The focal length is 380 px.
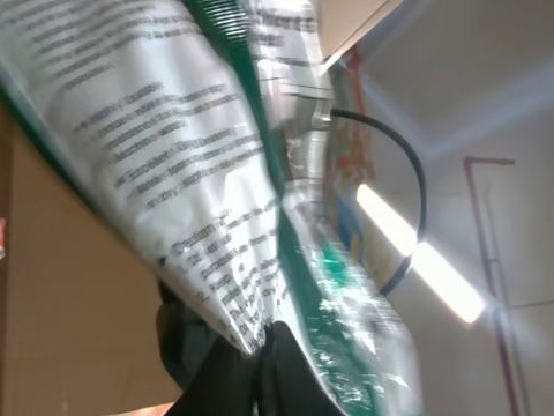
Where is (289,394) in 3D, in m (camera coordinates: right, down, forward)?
(0.002, 0.030, 0.060)

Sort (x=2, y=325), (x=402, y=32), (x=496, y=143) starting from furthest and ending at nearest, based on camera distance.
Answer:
(x=402, y=32)
(x=496, y=143)
(x=2, y=325)

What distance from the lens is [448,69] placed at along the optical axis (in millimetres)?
2679

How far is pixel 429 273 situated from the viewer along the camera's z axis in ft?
7.679

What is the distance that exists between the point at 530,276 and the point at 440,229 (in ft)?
2.155

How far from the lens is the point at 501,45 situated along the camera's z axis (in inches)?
93.17

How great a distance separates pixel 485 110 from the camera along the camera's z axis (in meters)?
2.486

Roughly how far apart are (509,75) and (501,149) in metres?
0.445

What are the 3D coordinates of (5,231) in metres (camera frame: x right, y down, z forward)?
(-0.545, 0.047, 0.716)

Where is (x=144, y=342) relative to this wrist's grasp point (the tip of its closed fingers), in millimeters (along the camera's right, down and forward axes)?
(-275, 252, 684)

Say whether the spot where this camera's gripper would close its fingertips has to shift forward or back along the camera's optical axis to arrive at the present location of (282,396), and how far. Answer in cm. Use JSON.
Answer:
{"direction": "back", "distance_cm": 3.6}

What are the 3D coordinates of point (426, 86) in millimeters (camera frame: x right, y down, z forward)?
(1107, -906, 2841)

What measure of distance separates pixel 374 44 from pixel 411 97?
2.124 feet

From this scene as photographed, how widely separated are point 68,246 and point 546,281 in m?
2.456

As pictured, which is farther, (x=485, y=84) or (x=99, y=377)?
(x=485, y=84)

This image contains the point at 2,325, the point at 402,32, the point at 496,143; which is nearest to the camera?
the point at 2,325

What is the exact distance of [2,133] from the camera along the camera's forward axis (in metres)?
0.714

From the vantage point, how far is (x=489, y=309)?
2457 mm

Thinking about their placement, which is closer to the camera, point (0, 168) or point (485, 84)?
point (0, 168)

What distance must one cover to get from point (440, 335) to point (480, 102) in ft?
5.293

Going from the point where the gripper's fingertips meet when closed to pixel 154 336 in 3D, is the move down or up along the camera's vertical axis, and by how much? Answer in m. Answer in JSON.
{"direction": "down", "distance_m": 0.242}

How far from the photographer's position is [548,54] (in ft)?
7.102

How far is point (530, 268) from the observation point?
7.462ft

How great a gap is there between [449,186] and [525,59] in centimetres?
89.0

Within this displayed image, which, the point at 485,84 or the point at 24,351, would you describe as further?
the point at 485,84

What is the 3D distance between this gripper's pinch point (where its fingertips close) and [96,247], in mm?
789

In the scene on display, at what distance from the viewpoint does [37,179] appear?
772mm
